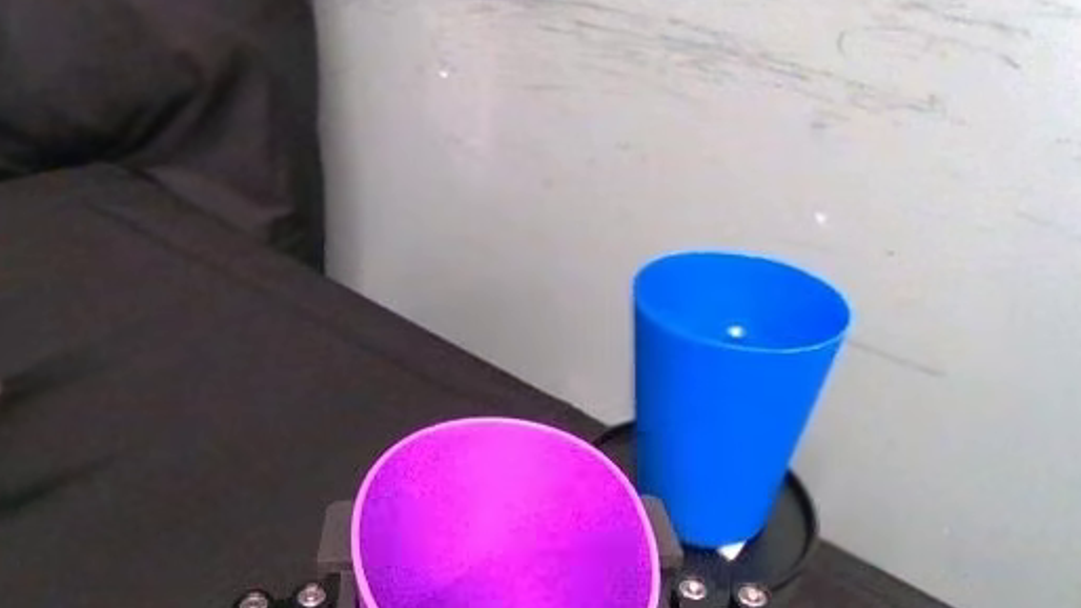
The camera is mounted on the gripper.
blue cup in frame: Y
